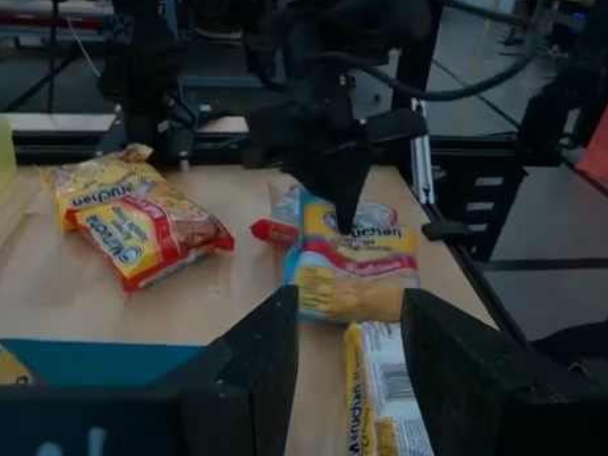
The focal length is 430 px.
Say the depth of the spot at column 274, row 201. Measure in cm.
55

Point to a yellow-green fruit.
yellow-green fruit not visible

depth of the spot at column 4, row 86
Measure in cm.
316

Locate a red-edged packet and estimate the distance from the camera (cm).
column 278, row 233, 46 centimetres

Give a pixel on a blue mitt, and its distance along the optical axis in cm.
no blue mitt visible

